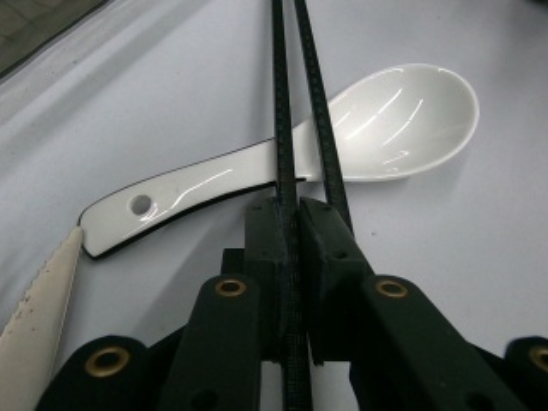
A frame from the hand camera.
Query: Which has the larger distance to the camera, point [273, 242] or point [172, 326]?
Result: point [172, 326]
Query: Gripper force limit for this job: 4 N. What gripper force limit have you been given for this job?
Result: The gripper force limit for this job is 4 N.
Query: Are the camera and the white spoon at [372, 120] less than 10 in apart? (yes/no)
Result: yes
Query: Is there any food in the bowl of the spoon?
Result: No, the bowl of the spoon is empty.
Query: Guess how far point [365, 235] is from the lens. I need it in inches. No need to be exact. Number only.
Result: 5
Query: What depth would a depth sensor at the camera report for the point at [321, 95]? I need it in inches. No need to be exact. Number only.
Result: 5
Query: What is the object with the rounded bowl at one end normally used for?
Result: Scooping and eating food or soup
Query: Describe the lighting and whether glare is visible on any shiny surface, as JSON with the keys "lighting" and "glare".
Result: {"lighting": "dim indoor light", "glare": true}
